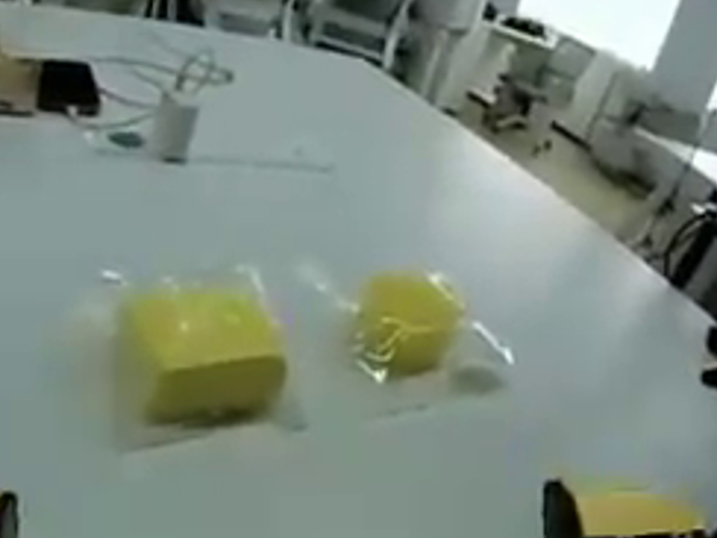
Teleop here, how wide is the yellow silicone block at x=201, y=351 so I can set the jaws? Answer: Looks like 9.5 centimeters.
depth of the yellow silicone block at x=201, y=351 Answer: The yellow silicone block at x=201, y=351 sits about 34.3 centimeters away.
